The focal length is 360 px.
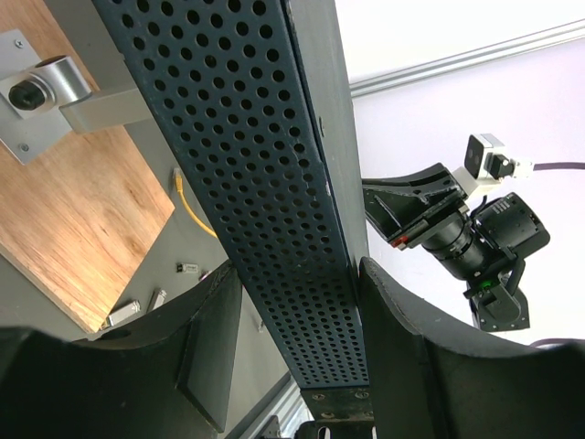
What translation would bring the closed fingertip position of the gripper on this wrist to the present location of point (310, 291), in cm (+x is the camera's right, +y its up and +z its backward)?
(0.4, -0.8, 1.1)

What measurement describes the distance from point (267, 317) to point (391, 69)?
0.926m

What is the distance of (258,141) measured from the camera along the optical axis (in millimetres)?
99

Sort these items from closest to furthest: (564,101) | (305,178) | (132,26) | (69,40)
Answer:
1. (132,26)
2. (305,178)
3. (69,40)
4. (564,101)

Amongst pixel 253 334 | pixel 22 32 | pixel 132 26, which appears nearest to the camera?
pixel 132 26

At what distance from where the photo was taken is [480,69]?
0.893 metres

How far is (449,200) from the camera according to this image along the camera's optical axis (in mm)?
390

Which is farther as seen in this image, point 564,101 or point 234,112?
point 564,101

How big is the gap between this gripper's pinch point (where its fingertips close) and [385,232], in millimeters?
289

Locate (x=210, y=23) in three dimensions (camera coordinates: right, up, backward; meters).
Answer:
(-0.020, 0.045, -0.080)

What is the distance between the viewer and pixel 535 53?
2.839 feet

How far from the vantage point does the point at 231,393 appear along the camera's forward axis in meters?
0.629

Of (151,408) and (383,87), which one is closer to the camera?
(151,408)

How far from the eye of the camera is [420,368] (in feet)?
0.209

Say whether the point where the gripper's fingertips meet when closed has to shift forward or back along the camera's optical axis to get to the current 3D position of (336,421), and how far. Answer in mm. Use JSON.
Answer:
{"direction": "forward", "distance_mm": 60}

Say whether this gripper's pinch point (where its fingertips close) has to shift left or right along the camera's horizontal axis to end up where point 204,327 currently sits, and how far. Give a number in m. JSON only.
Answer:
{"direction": "left", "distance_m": 0.023}

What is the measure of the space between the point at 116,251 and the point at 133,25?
39.1 cm

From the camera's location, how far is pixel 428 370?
0.198 feet

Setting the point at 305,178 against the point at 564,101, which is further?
the point at 564,101

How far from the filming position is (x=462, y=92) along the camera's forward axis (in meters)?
0.902

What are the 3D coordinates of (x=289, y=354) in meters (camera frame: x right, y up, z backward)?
(-0.004, -0.064, -0.169)

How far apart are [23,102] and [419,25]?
85.0cm

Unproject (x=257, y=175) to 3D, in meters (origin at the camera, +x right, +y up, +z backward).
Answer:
(-0.012, 0.013, -0.106)

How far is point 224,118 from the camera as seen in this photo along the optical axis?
95 mm

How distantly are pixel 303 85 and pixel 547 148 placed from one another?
3.247ft

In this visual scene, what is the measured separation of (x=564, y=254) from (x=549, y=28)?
541 millimetres

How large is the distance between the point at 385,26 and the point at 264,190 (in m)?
0.913
